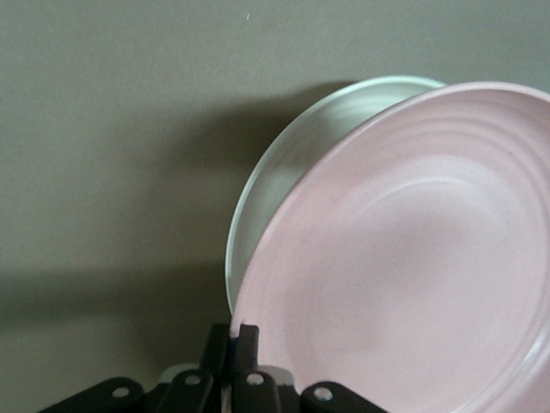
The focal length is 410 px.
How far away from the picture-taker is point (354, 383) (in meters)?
0.182

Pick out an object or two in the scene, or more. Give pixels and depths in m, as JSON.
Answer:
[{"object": "pink plate", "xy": [425, 268], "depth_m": 0.176}, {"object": "beige plate", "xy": [309, 147], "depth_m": 0.219}]

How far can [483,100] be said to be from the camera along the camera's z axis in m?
0.148

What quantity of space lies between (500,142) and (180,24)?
0.151 metres

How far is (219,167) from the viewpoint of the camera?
0.220m

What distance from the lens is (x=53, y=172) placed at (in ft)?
0.628

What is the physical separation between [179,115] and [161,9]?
5.0 centimetres

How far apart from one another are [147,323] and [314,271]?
0.114m

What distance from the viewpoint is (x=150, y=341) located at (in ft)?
0.754

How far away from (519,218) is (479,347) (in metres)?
0.062

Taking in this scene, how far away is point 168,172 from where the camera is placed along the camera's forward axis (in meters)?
0.211

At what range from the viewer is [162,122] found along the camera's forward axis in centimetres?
20.4

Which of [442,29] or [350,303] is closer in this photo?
[350,303]

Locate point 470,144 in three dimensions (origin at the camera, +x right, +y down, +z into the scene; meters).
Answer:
(0.075, -0.024, 0.159)

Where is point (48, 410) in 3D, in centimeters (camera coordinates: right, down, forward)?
(-5.8, 5.2, 10.2)

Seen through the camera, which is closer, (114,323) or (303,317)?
(303,317)

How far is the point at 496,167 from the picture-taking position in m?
0.167

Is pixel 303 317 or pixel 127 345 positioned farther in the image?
pixel 127 345
